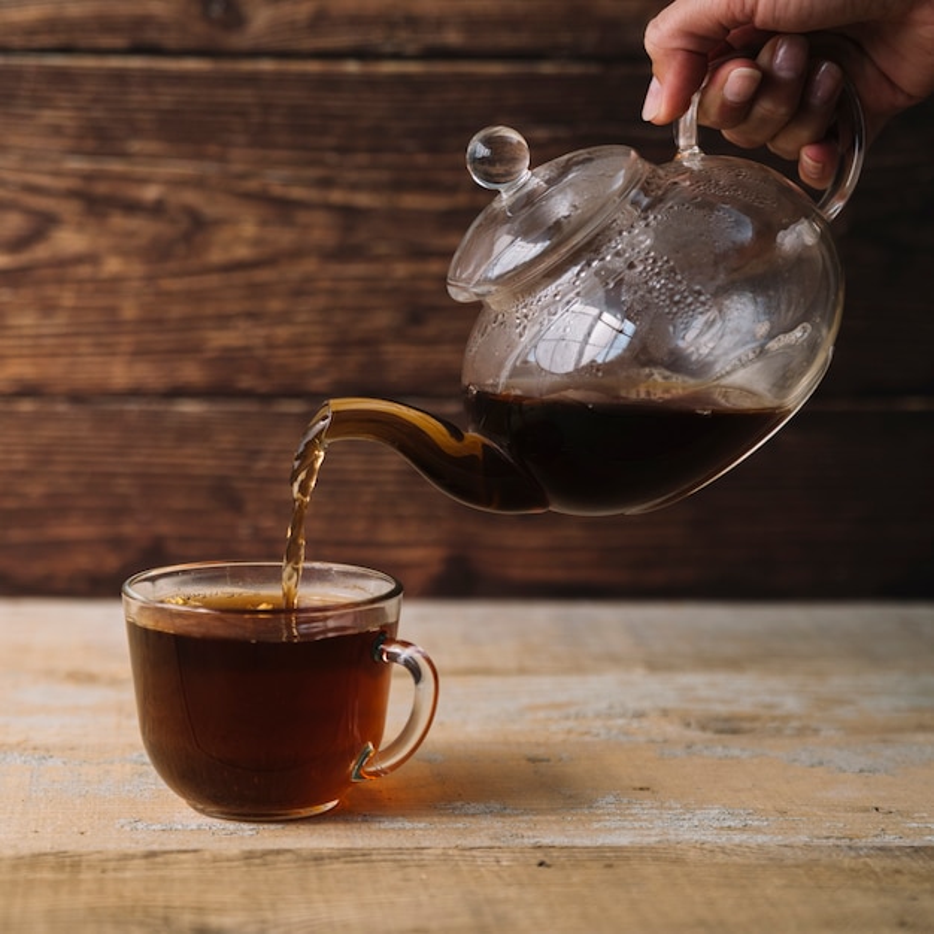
Of pixel x=35, y=2 and the teapot spout, which sits deeper in the scene? -> Pixel x=35, y=2 lies farther out.
Checking: how far is pixel x=117, y=693 from my camera right now? -> Estimated at 79.0 cm.
I want the one farther from the camera, pixel x=284, y=254 or pixel x=624, y=772. -> Probably pixel x=284, y=254.
How far off is the teapot lid from whoever took this picture? -> It's 64.7 cm away.
What's the distance between pixel x=117, y=693 and the teapot spout near x=427, y=454? -> Roughly 19.8 cm.
Determine the distance from the teapot lid near x=534, y=208 to pixel x=35, y=2. -> Roughly 38.0 cm.
